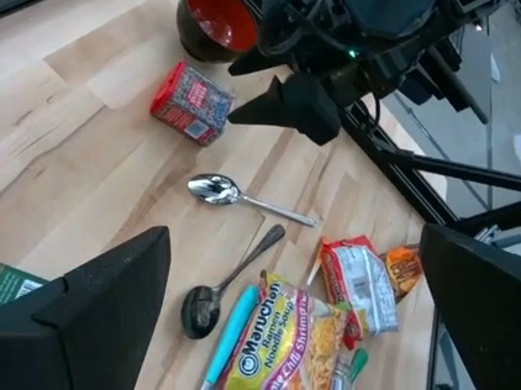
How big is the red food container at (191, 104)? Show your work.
Actual size ≈ 8.3 cm
Edges: (162, 84), (223, 125)
Size in the image = sqrt((223 - 162)^2 + (125 - 84)^2) = 73 px
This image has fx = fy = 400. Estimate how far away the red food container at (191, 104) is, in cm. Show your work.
Distance from the camera = focal length * actual size / size in the image = 400 * 8.3 / 73 = 45.5 cm
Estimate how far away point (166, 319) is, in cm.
38.6
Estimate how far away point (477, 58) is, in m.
1.269
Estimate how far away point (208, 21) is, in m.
0.554
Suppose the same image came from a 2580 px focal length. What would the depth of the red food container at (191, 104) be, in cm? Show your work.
Distance from the camera = focal length * actual size / size in the image = 2580 * 8.3 / 73 = 293.3 cm
